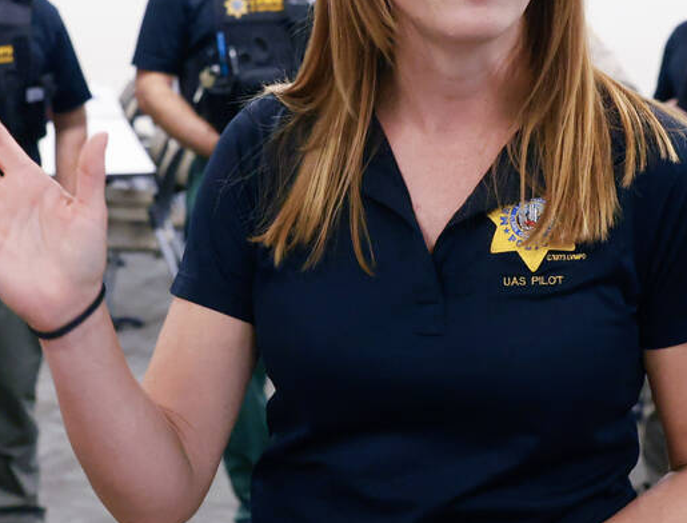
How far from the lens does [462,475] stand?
3.52ft

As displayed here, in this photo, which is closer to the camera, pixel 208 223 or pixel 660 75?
pixel 208 223

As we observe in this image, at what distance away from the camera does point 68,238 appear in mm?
1057

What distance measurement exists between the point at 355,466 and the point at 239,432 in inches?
103

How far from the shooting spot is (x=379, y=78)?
3.99ft

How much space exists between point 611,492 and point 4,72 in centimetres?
273

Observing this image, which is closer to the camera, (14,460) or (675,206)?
(675,206)

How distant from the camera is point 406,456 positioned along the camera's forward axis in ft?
3.57

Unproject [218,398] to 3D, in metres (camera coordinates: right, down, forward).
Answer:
(-0.10, 0.11, 1.19)

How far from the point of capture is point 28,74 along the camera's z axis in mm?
3634

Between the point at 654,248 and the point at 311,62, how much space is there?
323 mm

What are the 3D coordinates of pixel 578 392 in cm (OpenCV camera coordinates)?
(17, 10, 108)

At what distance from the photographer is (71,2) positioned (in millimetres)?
12272

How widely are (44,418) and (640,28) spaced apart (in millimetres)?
5854

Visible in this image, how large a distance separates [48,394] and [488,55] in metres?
4.71

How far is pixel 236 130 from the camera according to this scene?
123 cm

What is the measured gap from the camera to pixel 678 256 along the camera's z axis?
1108mm

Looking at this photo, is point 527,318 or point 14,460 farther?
point 14,460

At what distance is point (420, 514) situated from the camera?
1.07 meters

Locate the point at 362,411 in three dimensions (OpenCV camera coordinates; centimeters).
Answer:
(1, 11, 109)

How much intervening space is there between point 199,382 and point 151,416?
7cm
